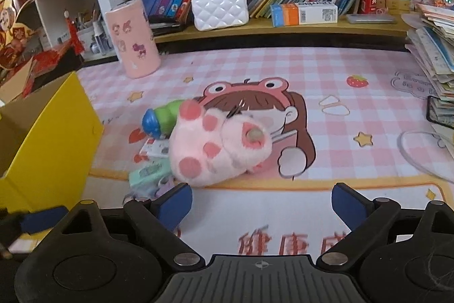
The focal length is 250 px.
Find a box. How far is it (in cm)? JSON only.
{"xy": [51, 130], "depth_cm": 22.6}
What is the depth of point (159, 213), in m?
0.096
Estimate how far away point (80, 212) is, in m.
0.070
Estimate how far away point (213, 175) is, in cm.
22.9
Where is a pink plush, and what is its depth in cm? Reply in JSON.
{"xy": [212, 149], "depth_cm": 22.9}
